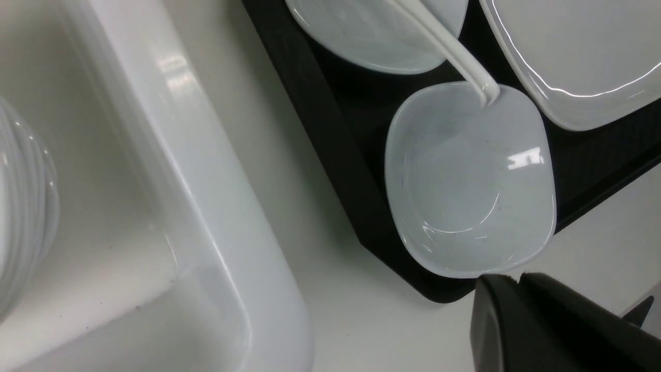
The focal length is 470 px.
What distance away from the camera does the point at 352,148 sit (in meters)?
0.285

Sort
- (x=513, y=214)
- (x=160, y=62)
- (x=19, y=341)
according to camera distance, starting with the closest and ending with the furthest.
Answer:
1. (x=160, y=62)
2. (x=19, y=341)
3. (x=513, y=214)

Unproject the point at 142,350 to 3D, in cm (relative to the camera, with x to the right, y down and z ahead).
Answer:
(-10.8, 9.0, 26.6)

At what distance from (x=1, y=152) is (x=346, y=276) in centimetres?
20.6

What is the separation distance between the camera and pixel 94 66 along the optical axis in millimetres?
263

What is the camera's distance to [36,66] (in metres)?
0.260

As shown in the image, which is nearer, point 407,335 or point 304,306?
point 304,306

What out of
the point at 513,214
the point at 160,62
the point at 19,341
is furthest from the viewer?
the point at 513,214

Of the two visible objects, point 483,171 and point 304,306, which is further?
point 483,171

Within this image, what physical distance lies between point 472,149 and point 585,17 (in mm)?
157

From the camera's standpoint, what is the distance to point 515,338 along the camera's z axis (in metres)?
0.088

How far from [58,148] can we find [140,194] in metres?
0.049

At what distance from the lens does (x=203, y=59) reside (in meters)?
0.291

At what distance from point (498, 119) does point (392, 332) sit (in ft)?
0.553

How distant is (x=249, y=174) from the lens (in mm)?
295

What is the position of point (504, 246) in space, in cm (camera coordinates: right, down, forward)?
(12.3, 3.9, 33.4)

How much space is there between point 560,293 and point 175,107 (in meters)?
0.116

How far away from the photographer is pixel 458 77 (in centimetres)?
34.6

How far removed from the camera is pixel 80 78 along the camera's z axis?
10.51 inches

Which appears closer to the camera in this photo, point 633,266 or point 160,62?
point 160,62

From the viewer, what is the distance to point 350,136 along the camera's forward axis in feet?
0.934

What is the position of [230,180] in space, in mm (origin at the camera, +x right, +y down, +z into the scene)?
(-32, -4, 147)

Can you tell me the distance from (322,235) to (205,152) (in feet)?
0.564
